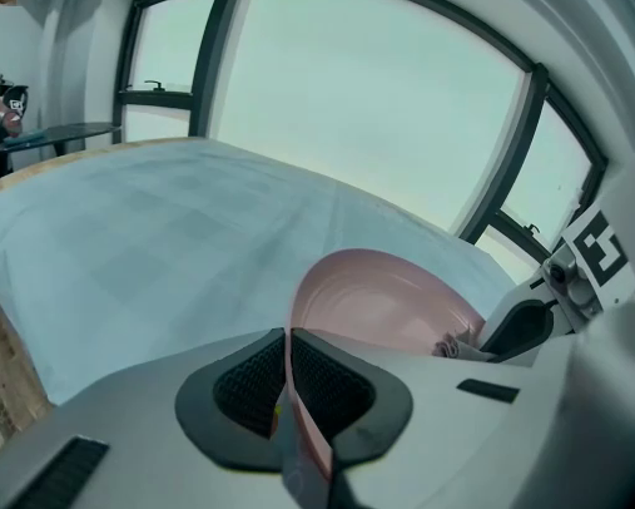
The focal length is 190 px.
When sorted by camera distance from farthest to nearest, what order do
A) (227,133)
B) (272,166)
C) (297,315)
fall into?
(227,133)
(272,166)
(297,315)

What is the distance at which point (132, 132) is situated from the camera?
86.4 cm

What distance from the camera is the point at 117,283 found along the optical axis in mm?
97

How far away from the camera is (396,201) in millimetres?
950

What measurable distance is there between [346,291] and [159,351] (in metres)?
0.16

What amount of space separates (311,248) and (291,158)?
84.2cm

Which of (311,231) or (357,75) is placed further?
(357,75)

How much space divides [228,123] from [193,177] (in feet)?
2.81

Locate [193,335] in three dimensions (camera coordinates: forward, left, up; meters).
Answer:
(0.105, 0.080, -0.056)

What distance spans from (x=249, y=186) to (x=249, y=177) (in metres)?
0.05

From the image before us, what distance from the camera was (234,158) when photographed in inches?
18.40

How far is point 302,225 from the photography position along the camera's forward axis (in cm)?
28.5

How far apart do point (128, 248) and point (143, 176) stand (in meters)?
0.20

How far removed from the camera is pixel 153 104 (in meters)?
0.76

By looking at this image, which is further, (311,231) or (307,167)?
(307,167)

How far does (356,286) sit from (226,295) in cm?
12.5

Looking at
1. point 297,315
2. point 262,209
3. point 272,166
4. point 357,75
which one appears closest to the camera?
point 297,315

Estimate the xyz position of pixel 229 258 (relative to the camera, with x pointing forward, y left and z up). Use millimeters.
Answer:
(172, 85, -5)

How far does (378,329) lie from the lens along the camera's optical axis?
17.1 cm

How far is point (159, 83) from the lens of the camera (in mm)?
685

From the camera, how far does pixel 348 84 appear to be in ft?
2.23

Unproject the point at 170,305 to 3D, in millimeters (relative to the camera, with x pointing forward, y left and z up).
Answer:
(112, 104, -40)

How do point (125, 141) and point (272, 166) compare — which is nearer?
point (272, 166)
